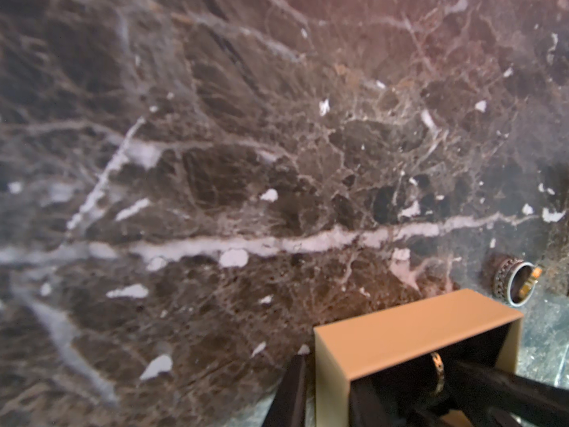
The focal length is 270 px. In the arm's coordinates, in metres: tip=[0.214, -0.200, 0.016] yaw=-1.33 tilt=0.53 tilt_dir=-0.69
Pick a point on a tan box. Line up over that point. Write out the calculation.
Tan box: at (362, 345)
Going straight down, the gripper lands at: (322, 366)
Error right in the image: about 0.009 m
Error up in the image: about 0.012 m
Image right, in the arm's axes = (cos(yaw), sin(yaw)) = (cos(-1.33), sin(-1.33)) = (0.238, -0.971)
Image up, in the arm's axes = (-sin(yaw), cos(yaw)) = (0.971, 0.238)
Move = error right * image right + error up * image up = 0.009 * (0.238, -0.971) + 0.012 * (0.971, 0.238) = (0.014, -0.006) m
Goal = tip + move = (0.214, -0.200) + (0.014, -0.006) = (0.228, -0.206) m
Length of the move = sqrt(0.014^2 + (-0.006)^2) = 0.015 m
Lined up already (within 0.02 m)? 0.015 < 0.02, so yes
